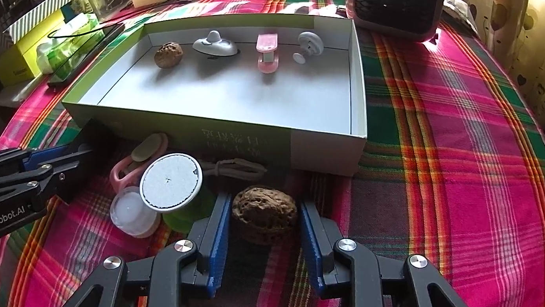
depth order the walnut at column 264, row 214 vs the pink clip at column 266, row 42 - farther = pink clip
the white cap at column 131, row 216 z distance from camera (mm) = 115
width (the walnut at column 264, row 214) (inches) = 1.2
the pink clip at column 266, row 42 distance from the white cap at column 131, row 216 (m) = 0.166
